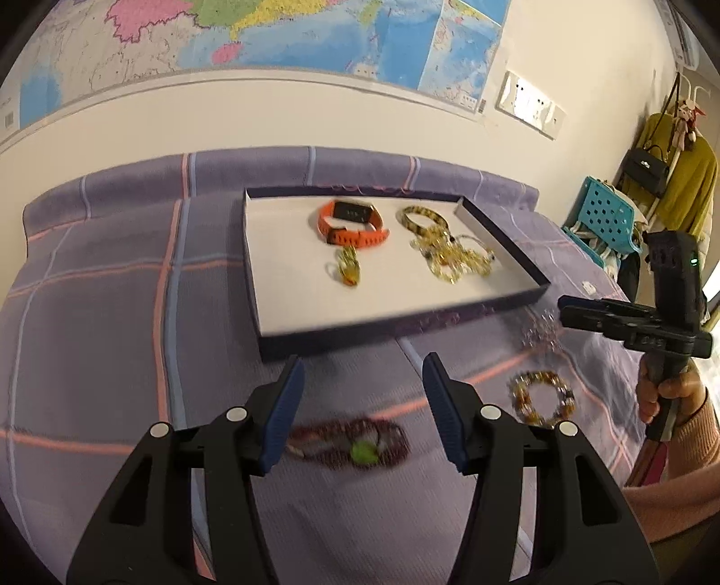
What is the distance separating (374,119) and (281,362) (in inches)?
13.96

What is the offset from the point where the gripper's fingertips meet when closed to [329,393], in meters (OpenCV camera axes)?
(-0.019, 0.027, 0.027)

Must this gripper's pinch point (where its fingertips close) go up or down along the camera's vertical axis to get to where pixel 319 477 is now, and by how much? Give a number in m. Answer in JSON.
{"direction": "down", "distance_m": 0.063}

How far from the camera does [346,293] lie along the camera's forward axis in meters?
0.22

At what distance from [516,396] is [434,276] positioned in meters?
0.14

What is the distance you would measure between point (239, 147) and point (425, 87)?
287 millimetres

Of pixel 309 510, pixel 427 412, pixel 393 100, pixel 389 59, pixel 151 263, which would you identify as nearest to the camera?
pixel 309 510

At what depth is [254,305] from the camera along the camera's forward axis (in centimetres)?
16.2

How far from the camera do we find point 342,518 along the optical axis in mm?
105

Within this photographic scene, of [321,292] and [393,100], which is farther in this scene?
[393,100]

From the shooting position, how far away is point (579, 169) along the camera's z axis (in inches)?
24.24

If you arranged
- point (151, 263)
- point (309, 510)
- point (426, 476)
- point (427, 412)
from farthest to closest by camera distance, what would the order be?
point (151, 263), point (427, 412), point (426, 476), point (309, 510)

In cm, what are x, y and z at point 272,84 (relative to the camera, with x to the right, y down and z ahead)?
(-11.2, -25.8, 26.2)

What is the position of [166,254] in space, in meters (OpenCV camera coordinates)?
(-0.173, -0.032, 0.198)

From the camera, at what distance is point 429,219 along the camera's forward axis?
1.134 feet

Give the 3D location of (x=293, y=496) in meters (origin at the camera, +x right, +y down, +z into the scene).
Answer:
(-0.035, 0.104, 0.108)

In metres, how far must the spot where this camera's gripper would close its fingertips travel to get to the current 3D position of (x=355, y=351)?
0.05

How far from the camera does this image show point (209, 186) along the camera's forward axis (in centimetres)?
29.8

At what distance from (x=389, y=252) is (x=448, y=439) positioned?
8.38 inches

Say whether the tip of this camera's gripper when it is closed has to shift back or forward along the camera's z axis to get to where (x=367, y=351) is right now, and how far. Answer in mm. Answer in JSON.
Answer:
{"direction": "forward", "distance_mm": 56}

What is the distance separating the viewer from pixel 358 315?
20.7 cm

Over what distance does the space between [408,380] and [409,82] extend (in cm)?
39.5

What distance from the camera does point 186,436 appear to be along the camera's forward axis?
0.213ft

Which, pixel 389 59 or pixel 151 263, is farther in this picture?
pixel 389 59

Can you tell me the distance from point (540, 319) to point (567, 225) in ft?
2.70

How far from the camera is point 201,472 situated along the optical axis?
0.334 feet
